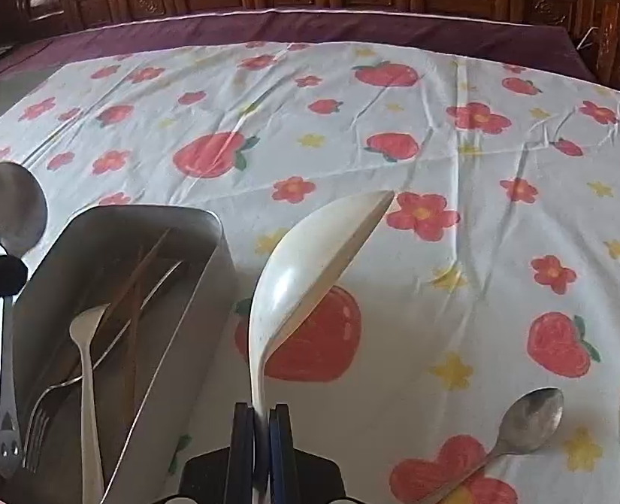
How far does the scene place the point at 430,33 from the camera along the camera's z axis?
947mm

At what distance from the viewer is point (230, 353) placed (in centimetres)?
27.8

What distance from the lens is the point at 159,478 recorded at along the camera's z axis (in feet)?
0.70

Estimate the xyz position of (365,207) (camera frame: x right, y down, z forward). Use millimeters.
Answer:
(16, -13, 130)

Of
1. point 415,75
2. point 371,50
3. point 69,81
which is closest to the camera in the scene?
point 415,75

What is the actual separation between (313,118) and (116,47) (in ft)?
3.10

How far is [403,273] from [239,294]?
11.3 centimetres

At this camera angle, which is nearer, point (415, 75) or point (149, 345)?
point (149, 345)

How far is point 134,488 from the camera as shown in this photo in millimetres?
186

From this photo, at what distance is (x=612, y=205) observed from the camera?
355 mm

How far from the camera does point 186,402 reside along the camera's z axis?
9.51 inches

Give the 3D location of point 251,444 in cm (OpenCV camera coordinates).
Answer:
(-1.3, 4.4, 9.8)

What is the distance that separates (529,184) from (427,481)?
10.85 inches

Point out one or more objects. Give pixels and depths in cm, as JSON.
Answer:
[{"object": "small metal spoon", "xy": [518, 423], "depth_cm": 22.3}, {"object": "cream rice ladle", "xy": [307, 280], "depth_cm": 12.6}, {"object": "metal fork", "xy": [39, 417], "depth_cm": 24.2}, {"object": "tray", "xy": [188, 355], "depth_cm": 24.1}]

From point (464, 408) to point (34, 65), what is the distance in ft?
4.85

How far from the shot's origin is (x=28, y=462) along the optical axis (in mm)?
222

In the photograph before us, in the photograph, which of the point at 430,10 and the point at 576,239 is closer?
the point at 576,239

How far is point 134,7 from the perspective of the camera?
1.30m
